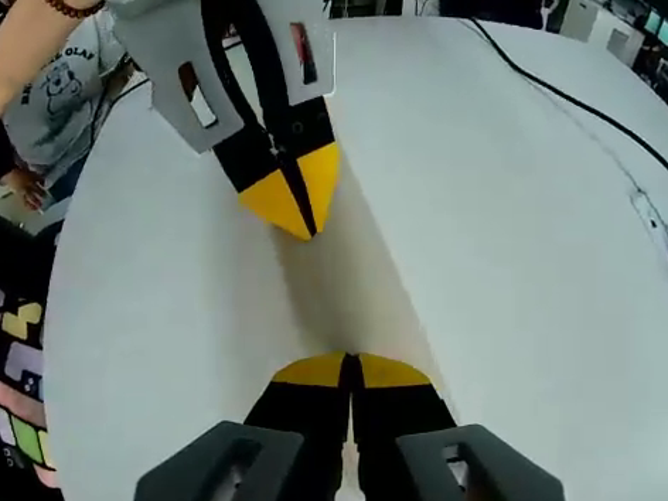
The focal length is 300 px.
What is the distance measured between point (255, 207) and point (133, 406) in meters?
0.151

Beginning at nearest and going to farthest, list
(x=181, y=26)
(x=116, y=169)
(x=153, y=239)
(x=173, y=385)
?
(x=181, y=26) → (x=173, y=385) → (x=153, y=239) → (x=116, y=169)

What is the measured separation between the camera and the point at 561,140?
226 millimetres

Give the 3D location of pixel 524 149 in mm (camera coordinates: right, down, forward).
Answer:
(172, -89, 219)

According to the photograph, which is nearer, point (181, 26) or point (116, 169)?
point (181, 26)

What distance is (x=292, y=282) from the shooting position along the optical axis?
17.4cm

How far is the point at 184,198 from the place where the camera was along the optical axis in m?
0.209

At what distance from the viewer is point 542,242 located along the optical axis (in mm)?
175

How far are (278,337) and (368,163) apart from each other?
139mm

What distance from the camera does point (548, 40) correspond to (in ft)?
1.239

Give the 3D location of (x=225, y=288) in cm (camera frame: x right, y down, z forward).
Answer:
(-6.6, 2.4, 17.4)

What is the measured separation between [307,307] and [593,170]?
11.64 inches

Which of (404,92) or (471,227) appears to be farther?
(404,92)

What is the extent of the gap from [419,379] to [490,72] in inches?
14.48

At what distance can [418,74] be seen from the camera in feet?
0.912

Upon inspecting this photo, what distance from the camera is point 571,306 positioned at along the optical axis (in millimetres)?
152

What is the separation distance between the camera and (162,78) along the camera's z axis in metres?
0.078

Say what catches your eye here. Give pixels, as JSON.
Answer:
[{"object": "black cable", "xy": [622, 128]}, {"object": "dark beaded bracelet", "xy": [71, 10]}, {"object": "grey printed T-shirt", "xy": [53, 94]}]
